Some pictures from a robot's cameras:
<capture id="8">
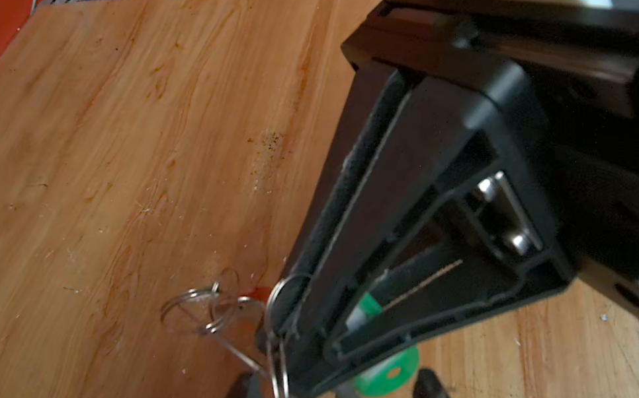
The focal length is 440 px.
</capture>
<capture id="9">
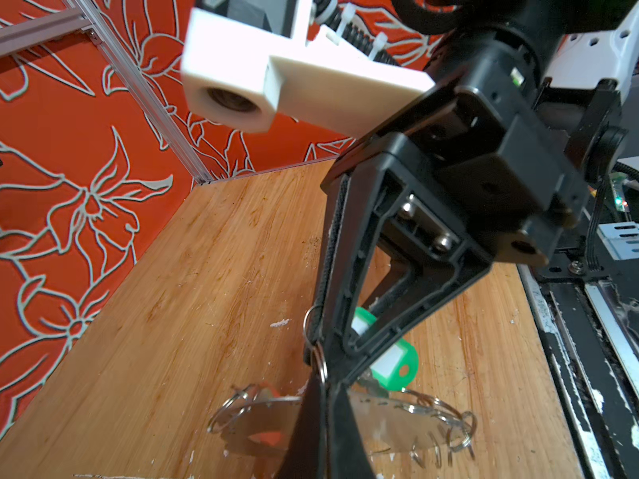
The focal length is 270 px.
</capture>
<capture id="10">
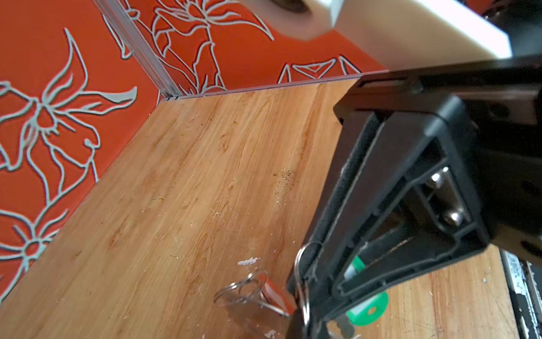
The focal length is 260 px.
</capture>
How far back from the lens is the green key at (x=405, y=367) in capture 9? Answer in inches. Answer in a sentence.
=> From the look of it, the green key at (x=405, y=367) in capture 9 is 4.9 in from the camera.
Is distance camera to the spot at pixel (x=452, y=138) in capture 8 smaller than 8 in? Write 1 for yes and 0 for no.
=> 1
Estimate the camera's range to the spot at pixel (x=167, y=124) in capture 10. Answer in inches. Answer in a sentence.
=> From the lens, the spot at pixel (x=167, y=124) in capture 10 is about 26.4 in away.
